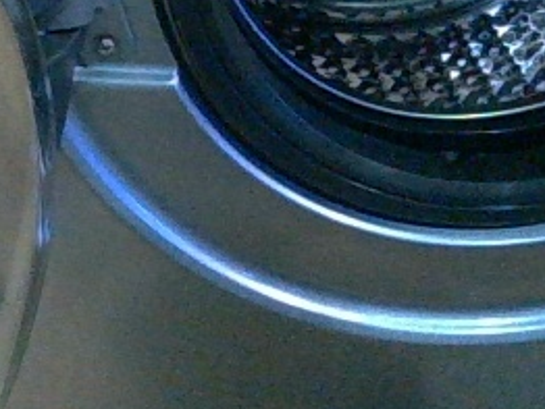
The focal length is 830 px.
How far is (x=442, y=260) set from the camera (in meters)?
0.520

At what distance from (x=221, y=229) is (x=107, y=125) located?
98 millimetres

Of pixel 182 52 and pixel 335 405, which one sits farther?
pixel 335 405

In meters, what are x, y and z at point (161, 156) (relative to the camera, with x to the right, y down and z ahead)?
(-0.062, -0.027, 0.460)

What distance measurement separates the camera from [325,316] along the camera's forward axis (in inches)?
21.02

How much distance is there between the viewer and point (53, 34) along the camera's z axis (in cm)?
37.1

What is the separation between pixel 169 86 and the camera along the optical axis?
43.1 centimetres

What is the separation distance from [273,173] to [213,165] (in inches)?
1.43

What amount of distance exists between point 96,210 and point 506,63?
389 mm

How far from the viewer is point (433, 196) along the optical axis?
509 mm

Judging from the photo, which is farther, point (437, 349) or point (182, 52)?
point (437, 349)

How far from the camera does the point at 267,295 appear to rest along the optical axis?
52.3 centimetres

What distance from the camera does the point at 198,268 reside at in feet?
1.662

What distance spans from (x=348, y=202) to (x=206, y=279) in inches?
3.86

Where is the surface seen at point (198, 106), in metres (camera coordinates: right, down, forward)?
(-0.040, -0.053, 0.447)

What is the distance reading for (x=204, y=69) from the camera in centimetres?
43.3

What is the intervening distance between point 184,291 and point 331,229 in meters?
0.100

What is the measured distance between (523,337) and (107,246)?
0.268 m

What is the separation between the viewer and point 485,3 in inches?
32.35

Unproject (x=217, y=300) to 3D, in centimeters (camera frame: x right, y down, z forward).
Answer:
(-3.5, 6.0, 52.7)
